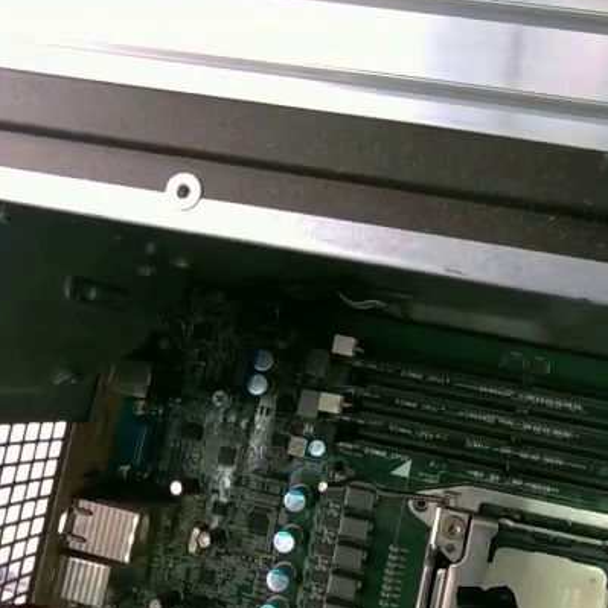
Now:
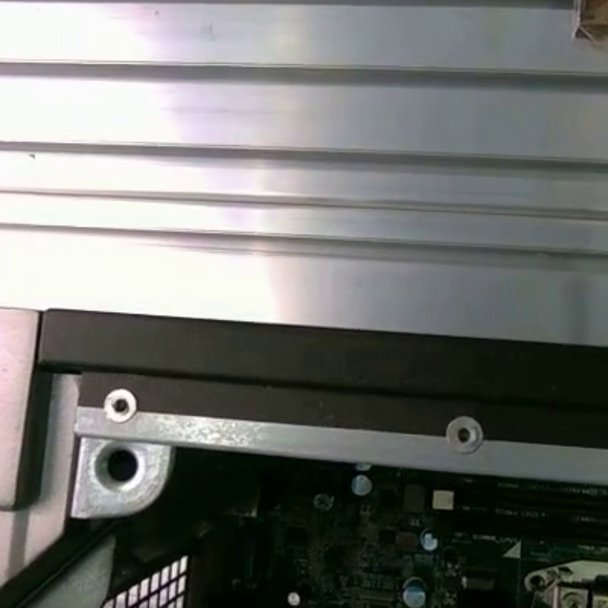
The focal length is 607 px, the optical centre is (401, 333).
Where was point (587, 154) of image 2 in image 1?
[532, 88]
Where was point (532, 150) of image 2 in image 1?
[476, 78]
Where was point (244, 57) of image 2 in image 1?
out of view
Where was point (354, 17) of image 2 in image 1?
out of view
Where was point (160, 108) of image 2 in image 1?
[110, 3]
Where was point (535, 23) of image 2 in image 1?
out of view
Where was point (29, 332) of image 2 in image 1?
out of view
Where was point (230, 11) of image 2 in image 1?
out of view
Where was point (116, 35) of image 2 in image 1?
out of view
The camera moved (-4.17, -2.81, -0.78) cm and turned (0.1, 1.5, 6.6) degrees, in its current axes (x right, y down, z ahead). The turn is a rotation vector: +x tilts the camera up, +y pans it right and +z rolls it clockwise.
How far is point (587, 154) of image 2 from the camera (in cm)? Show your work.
Match in image 1: (532, 88)
Lens distortion: small
With the camera's turn undone = (532, 88) rotated by (-0.1, -1.5, -6.6) degrees = (487, 78)
Parallax in x = 487 - 587 = -100 px
Pixels from centre = 487 - 401 = 86 px
Depth = (focal length × move right - pixels from centre × move ahead) / parallax = (607 × (-4.17) - 86 × (-0.78)) / (-100) = (-2531.19 - (-67.08)) / (-100) = -2464.11 / (-100) = 24.6 cm
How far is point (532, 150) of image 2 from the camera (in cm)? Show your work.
Match in image 1: (476, 78)
Lens distortion: small
With the camera's turn undone = (476, 78) rotated by (-0.1, -1.5, -6.6) degrees = (430, 74)
Parallax in x = 430 - 532 = -102 px
Pixels from centre = 430 - 401 = 29 px
Depth = (focal length × move right - pixels from centre × move ahead) / parallax = (607 × (-4.17) - 29 × (-0.78)) / (-102) = (-2531.19 - (-22.62)) / (-102) = -2508.57 / (-102) = 24.6 cm
